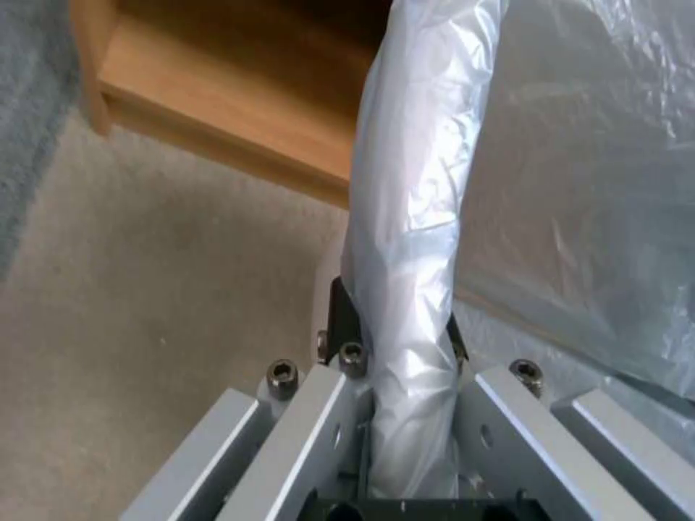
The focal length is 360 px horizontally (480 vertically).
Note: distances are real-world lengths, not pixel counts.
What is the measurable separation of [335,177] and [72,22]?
0.275 m

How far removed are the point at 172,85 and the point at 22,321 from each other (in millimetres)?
223

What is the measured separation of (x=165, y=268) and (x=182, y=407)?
114 millimetres

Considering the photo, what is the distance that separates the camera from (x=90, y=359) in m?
0.343

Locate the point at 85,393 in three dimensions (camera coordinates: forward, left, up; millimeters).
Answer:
(334, 245, -96)

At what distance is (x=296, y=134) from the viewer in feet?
1.451

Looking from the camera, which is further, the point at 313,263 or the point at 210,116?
the point at 313,263

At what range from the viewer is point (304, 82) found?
47.0 cm

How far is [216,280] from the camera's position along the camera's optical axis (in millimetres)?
415

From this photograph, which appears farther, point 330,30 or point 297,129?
point 330,30

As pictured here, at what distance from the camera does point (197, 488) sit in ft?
0.225

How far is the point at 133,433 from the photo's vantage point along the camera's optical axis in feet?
1.115

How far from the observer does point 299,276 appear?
462 millimetres

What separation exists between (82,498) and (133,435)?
1.97 inches

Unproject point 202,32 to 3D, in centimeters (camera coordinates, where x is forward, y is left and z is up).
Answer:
(42.2, 17.1, 19.9)

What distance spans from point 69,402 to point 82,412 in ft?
0.042

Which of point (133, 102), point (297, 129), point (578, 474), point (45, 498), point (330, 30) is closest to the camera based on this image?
point (578, 474)

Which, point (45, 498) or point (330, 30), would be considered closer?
point (45, 498)

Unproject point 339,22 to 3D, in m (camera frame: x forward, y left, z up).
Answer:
(0.532, 0.012, 0.262)

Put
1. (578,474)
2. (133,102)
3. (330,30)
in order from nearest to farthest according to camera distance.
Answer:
(578,474)
(133,102)
(330,30)

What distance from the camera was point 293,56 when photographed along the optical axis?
474 mm

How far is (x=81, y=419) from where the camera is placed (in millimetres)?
327

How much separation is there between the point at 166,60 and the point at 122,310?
0.207 m
